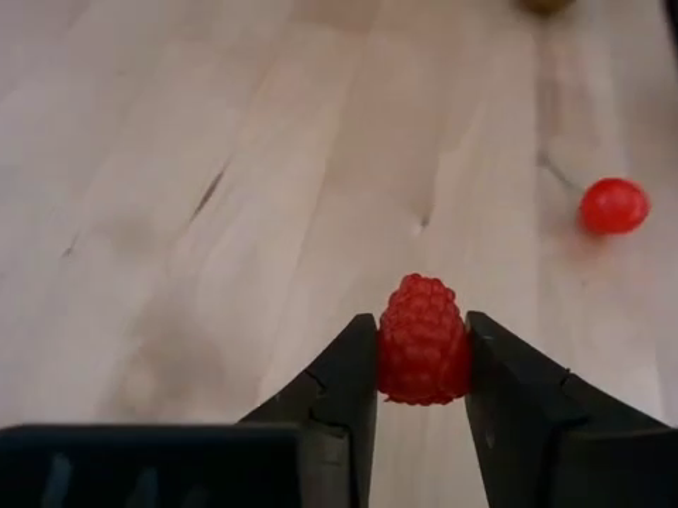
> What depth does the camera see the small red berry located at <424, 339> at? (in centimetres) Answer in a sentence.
I'd estimate 8.9 cm.
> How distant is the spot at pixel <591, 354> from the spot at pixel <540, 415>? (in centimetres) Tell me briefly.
Roughly 12.5 cm.
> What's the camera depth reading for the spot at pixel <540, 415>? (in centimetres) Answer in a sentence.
It's about 6.0 cm away.
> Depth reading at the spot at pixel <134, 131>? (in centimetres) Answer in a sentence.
It's about 19.6 cm away.
